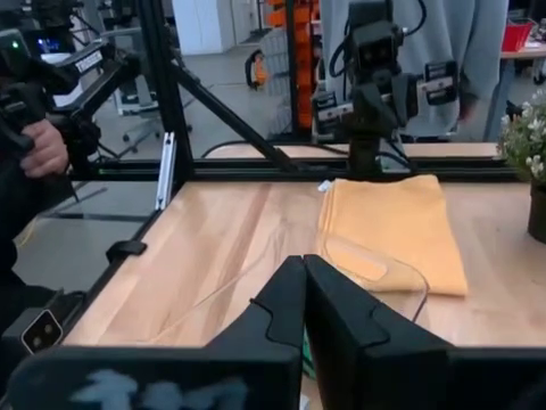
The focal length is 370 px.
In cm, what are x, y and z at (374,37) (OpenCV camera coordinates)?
(12.3, -20.3, 44.8)

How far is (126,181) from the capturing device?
791mm

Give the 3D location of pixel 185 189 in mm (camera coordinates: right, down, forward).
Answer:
(-172, -30, 723)

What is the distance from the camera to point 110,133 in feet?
10.79

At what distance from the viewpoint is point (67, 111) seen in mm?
727

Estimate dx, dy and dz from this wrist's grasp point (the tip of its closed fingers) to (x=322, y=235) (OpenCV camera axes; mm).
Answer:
(62, 24, 422)

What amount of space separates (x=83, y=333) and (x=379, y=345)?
18.36 inches

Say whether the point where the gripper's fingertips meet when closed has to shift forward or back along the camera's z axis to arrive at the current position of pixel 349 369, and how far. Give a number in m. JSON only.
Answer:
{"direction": "back", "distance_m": 0.046}

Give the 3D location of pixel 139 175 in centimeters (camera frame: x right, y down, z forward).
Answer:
(-28.4, -6.1, 77.5)

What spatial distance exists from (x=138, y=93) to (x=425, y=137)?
2.69m

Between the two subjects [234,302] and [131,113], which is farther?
[131,113]

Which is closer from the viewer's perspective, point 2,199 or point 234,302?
point 234,302

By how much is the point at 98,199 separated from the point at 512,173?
2.38 meters

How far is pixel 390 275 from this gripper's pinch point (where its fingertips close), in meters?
0.38

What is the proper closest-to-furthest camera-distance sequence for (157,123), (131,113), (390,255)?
(390,255)
(131,113)
(157,123)

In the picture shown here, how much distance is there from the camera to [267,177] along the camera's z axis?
72.0cm

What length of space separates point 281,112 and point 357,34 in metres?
2.25

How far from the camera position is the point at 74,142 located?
749 mm

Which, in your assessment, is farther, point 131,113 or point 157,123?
point 157,123

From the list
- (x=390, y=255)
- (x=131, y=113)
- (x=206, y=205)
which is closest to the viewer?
(x=390, y=255)

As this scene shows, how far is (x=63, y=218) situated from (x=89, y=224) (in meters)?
0.25

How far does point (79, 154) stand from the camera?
0.76m

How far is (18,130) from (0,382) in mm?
442

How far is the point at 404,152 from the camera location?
28.85 inches

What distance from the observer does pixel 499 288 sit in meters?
0.44

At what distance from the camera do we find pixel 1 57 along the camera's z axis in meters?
0.56

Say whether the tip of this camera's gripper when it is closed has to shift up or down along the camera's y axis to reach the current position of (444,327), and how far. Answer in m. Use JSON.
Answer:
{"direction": "down", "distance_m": 0.113}
